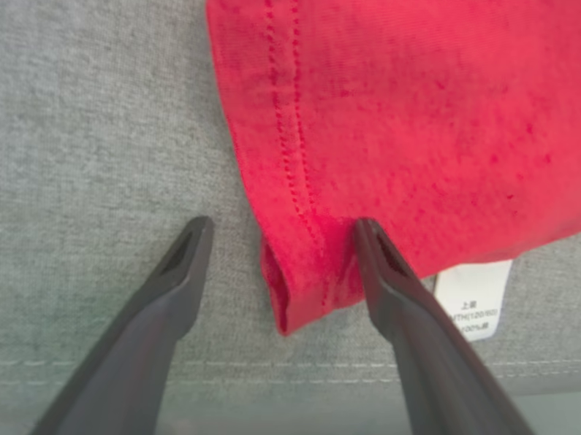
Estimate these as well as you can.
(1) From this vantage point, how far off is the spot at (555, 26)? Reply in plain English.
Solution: 112mm or so.
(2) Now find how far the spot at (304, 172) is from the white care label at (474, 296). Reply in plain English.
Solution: Roughly 71mm in a straight line.
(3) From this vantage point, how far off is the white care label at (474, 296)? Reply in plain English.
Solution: 118mm, roughly.
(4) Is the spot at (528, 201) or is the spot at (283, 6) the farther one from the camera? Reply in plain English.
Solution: The spot at (528, 201).
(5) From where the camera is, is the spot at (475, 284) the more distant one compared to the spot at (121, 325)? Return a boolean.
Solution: True
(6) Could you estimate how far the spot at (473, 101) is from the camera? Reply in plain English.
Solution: The depth is 105mm.
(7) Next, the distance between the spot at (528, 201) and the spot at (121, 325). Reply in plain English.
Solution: My estimate is 117mm.
